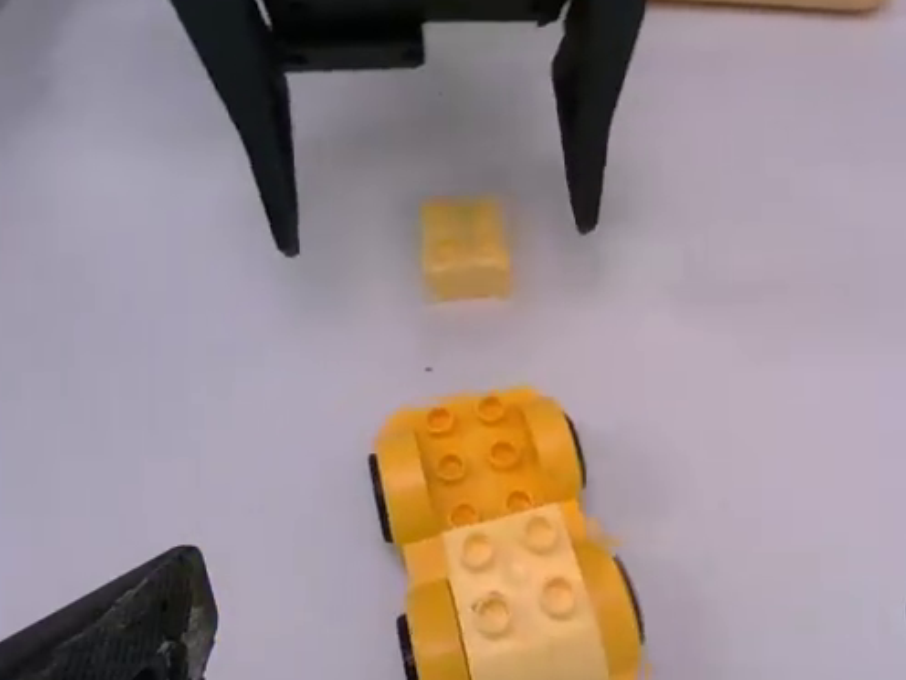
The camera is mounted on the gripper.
<question>Can you estimate how wide the small yellow studded plastic block located at <466, 247> actually is?</question>
<answer>around 0.031 m</answer>
<question>the depth at the pale yellow block located at <530, 633>?</question>
<answer>around 0.167 m</answer>
<question>If you stretched a string from the small yellow studded plastic block located at <466, 247> straight to the pale yellow block located at <530, 633>, how long would it be?</question>
<answer>around 0.142 m</answer>
